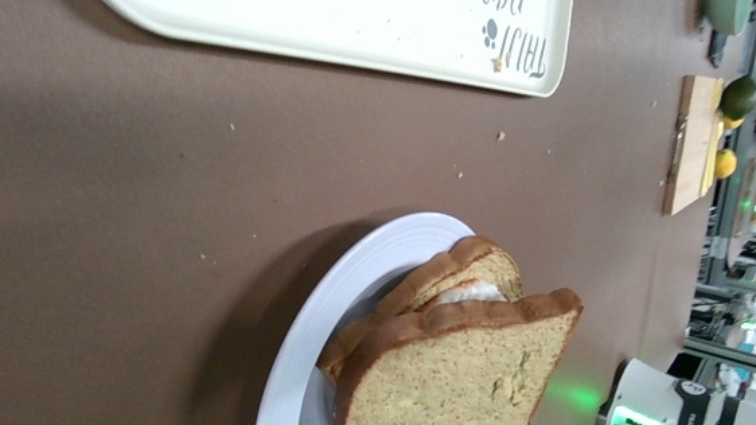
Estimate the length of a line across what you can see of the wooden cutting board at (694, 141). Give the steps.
Real span ≈ 24.0 cm
Edge pixels: (686, 205), (704, 77)
Span in the image = sqrt((704 - 686)^2 + (205 - 77)^2) = 129 px
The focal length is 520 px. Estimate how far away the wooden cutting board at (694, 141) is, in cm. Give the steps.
Depth = focal length * real span / span in the image = 520 * 24.0 / 129 = 96.7 cm
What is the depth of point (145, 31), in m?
0.19
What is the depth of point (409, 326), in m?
0.27
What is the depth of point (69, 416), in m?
0.19
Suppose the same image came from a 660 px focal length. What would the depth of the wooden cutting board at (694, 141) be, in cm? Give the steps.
Depth = focal length * real span / span in the image = 660 * 24.0 / 129 = 122.8 cm
